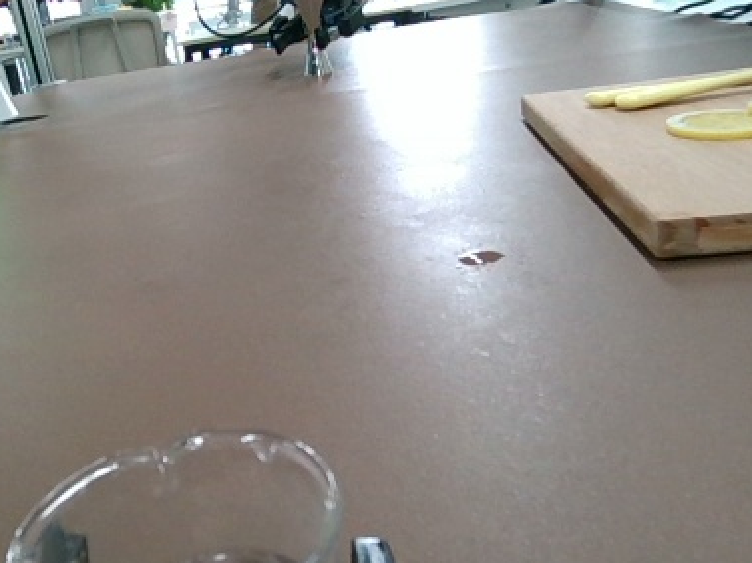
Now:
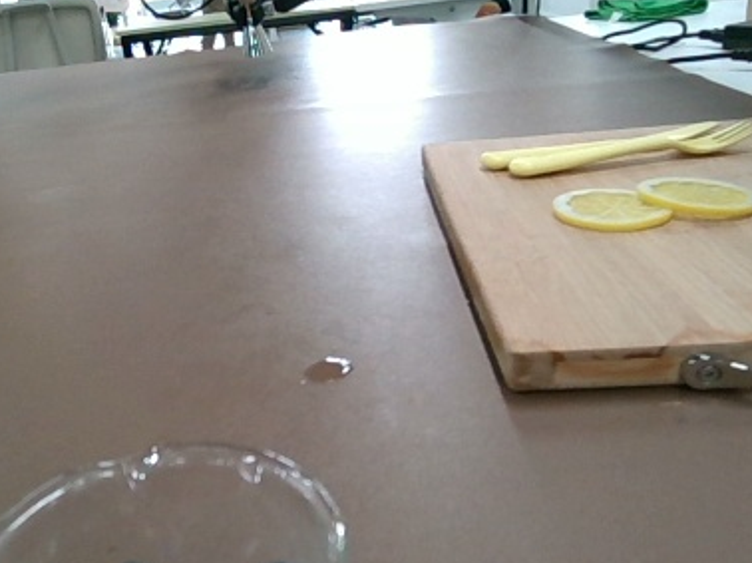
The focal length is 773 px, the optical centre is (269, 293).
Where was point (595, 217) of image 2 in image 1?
[712, 129]
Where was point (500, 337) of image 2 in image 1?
[642, 214]
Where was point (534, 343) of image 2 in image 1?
[677, 213]
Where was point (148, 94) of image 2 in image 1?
[232, 84]
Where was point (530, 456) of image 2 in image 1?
[687, 299]
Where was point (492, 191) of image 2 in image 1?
[602, 121]
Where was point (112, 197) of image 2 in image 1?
[227, 159]
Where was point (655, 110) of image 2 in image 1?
[743, 61]
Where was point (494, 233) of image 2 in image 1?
[614, 149]
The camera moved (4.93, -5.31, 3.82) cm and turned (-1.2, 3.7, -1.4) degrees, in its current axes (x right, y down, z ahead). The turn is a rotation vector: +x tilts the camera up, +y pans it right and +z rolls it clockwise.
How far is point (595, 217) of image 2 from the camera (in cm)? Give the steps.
Match in image 1: (712, 129)
Lens distortion: small
Without the rotation = (712, 129) rotated by (1.2, -3.7, 1.4) degrees = (654, 128)
Shift in y = 128 − 217 = -89 px
Pixels from centre = 128 − 293 = -165 px
Depth = (focal length × move down − pixels from centre × move ahead) / shift = (773 × (-5.31) − (-165) × 3.82) / (-89) = (-4104.63 − (-630.3)) / (-89) = -3474.33 / (-89) = 39.0 cm
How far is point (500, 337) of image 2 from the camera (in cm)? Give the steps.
Match in image 1: (642, 214)
Lens distortion: small
Without the rotation = (642, 214) rotated by (1.2, -3.7, 1.4) degrees = (585, 208)
Shift in y = 208 − 337 = -129 px
Pixels from centre = 208 − 293 = -85 px
Depth = (focal length × move down − pixels from centre × move ahead) / shift = (773 × (-5.31) − (-85) × 3.82) / (-129) = (-4104.63 − (-324.7)) / (-129) = -3779.93 / (-129) = 29.3 cm
